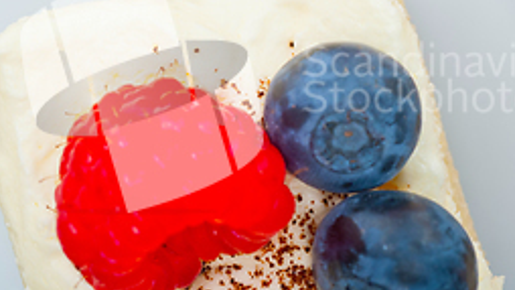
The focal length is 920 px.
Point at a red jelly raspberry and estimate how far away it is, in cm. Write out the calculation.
Pixel: (165, 189)
Edge pixels: (59, 234), (274, 147)
Size in pixels = √((274 - 59)² + (234 - 147)²) = 232 px
Real size ≈ 2.2 cm
Distance = focal length × real size / size in pixels = 920 × 2.2 / 232 = 8.7 cm
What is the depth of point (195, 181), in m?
0.08
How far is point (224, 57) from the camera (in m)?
0.10
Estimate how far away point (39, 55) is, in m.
0.10
